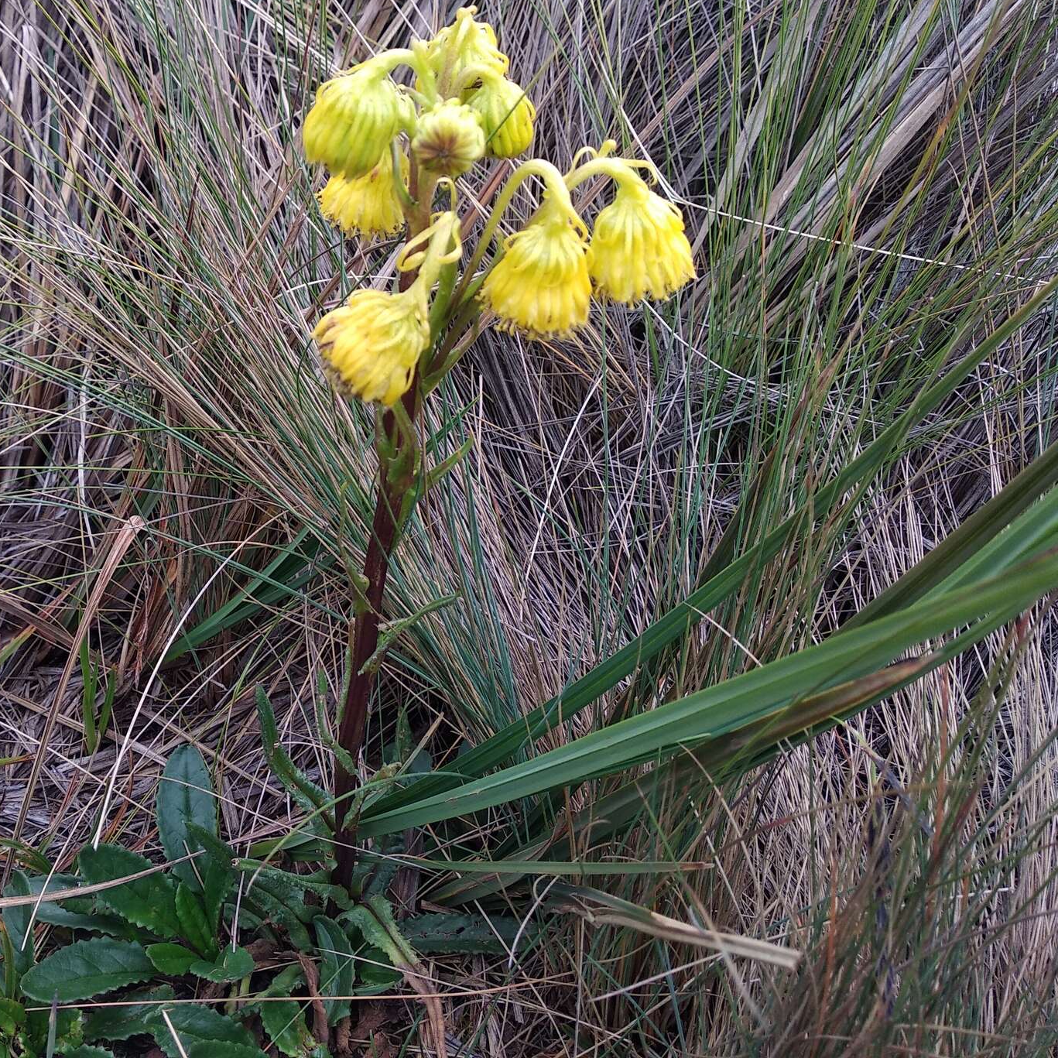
The maximum extent of the yellow floret located at (x=542, y=275) is roughly 3.2 cm.
The true width of the senecio plant is 8.0 cm.
Tip to tip, the plant stalk measures about 18.5 cm.
The distance from the camera to the wide green leaf blade located at (x=710, y=587) is 38.6 cm.
